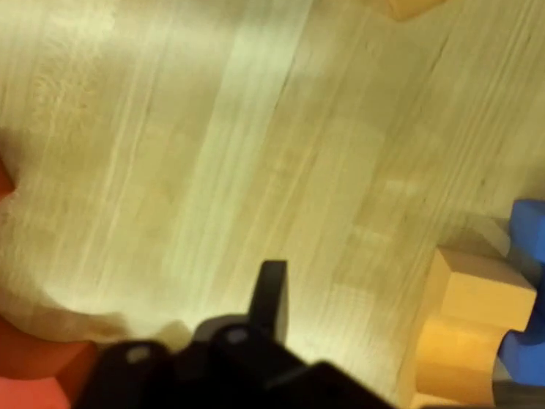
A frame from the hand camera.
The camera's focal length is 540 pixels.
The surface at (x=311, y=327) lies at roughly 27.0 centimeters from the camera.
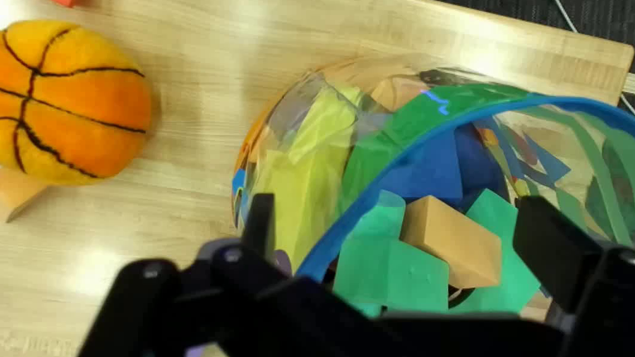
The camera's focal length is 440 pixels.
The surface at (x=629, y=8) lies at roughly 131.8 centimeters from the camera.
